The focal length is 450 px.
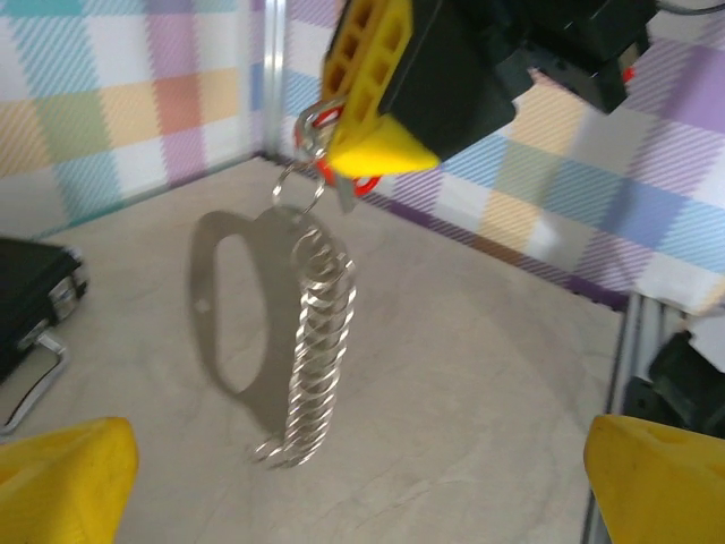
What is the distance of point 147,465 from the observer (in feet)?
1.222

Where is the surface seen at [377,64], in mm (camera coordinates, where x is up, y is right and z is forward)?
(69, 7, 146)

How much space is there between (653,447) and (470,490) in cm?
36.6

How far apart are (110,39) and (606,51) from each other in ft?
2.206

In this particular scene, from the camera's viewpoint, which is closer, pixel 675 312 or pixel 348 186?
pixel 348 186

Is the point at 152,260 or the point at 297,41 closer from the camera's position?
the point at 152,260

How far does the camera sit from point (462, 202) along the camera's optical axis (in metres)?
0.796

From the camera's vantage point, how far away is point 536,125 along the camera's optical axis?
0.674 m

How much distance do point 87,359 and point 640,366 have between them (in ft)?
2.121

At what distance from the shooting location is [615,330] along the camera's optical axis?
615mm

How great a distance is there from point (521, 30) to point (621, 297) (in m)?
0.698

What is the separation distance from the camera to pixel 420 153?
0.158 metres

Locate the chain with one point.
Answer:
(318, 363)

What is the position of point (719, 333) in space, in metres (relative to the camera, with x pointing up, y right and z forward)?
(-0.049, 0.293, 0.354)

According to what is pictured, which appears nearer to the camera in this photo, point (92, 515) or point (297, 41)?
point (92, 515)

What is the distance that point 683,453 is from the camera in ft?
0.238

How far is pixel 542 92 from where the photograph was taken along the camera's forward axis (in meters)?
0.650

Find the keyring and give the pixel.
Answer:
[322, 341]

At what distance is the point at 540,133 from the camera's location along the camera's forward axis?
67.8 centimetres
